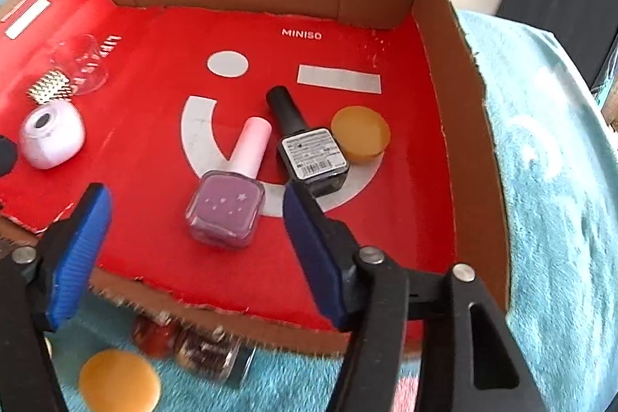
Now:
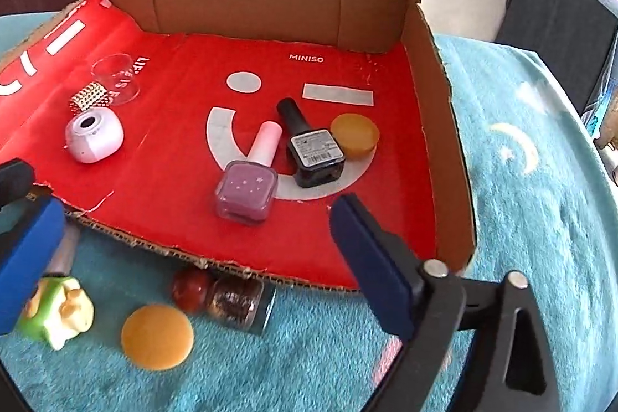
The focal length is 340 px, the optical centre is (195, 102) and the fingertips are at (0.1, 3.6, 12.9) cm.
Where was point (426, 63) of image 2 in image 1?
[444, 42]
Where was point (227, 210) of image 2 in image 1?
[203, 234]
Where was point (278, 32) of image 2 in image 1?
[269, 4]
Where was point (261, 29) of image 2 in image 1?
[250, 0]
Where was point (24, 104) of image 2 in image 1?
out of view
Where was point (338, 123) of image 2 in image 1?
[339, 118]
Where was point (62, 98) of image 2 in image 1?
[22, 89]
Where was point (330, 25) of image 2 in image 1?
out of view
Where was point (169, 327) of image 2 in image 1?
[132, 375]
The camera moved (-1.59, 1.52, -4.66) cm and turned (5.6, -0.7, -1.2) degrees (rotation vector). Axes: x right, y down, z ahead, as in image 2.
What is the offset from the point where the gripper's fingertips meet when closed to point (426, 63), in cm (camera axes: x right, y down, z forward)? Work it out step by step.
In image 1: (444, 42)
Lens distortion: too large to triangulate
Depth by eye ≈ 21.0 cm
Right of the camera ≈ 17.2 cm
Down from the camera ≈ -2.9 cm
Offset = (right, down, depth) - fingertips = (17.2, -2.9, 21.0) - (0.1, 3.6, 12.9) = (17.1, -6.5, 8.1) cm
Would the fingertips close on that exact spot? no
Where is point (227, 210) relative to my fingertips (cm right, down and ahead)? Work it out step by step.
In image 1: (203, 234)
Lens distortion: small
Corrected for the turn = (203, 234) rotated by (-5.6, 0.7, 1.2) degrees = (204, 274)
Disparity in y = 274 - 210 = 64 px
Pixels from centre = 274 - 102 = 172 px
Depth = (focal length · move down - pixels from centre · move ahead) / disparity = (340 · 1.52 - 172 · (-4.66)) / 64 = (516.8 - (-801.52)) / 64 = 1318.32 / 64 = 20.6 cm
Right of the camera ≈ 2.0 cm
Down from the camera ≈ 6.8 cm
Offset = (right, down, depth) - fingertips = (2.0, 6.8, 20.6) - (0.1, 3.6, 12.9) = (1.9, 3.2, 7.7) cm
Would the fingertips close on that exact spot? no
